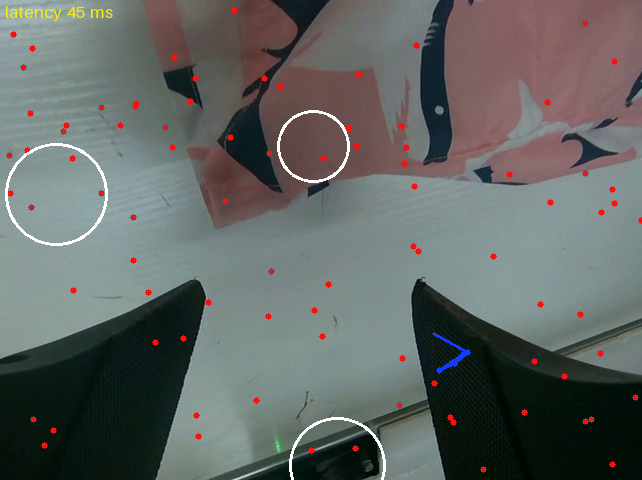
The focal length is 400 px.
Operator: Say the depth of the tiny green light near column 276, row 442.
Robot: 36.5 cm
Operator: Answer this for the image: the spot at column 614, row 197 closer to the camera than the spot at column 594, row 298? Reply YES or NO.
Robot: YES
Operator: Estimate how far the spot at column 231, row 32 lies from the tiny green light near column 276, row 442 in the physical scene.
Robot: 34.2 cm
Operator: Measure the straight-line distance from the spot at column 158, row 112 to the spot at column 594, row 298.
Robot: 42.6 cm
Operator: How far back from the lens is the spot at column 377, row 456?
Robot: 43.7 cm
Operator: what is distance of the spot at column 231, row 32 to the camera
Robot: 15.6 cm
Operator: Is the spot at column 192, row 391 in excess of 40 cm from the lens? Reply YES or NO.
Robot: NO
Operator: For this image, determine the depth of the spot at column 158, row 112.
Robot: 16.8 cm
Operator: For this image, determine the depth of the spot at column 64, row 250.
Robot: 19.1 cm
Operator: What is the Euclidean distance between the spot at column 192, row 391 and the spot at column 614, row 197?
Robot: 35.5 cm
